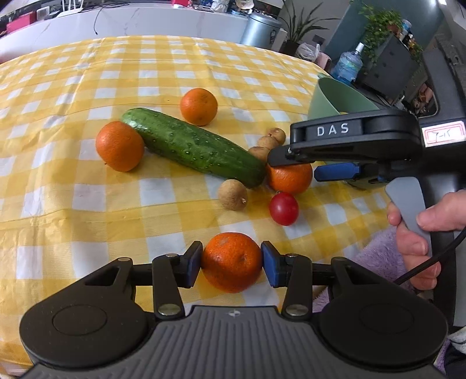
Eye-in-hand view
Q: If motion from the red tomato at x=283, y=208's position to the cucumber's position continued one more equal step, would it end up to the right or left of the cucumber?
1: right
2: left
A: 2: left
Q: After img = np.fliplr(img), which side of the cucumber is the red tomato at x=283, y=208 on, left or right?
1: left
2: right
A: 1: left
Q: With y growing downward, would a filter keeping objects whose y is smaller than the y of the red tomato at x=283, y=208 keep the cucumber?
1: no
2: yes
A: 2: yes
